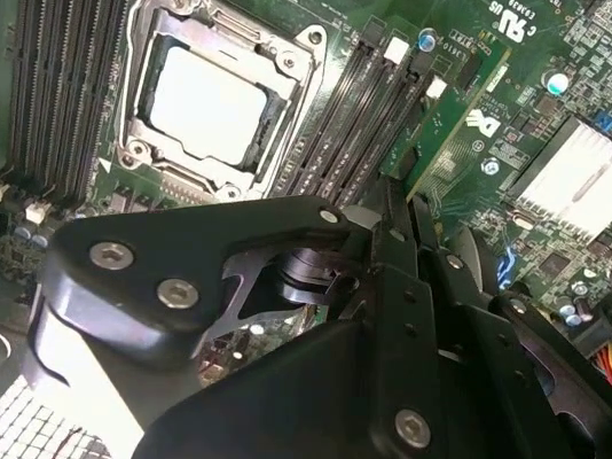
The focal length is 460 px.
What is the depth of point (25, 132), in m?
0.211
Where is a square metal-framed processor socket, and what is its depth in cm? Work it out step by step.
Position in the image: (220, 91)
Opposite edges: (126, 59), (299, 128)
Apparent size = sqrt((299 - 126)^2 + (128 - 59)^2) = 186 px
Real size ≈ 7.6 cm
Depth = focal length * real size / apparent size = 460 * 7.6 / 186 = 18.8 cm
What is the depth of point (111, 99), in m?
0.200
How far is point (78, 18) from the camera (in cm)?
18.0
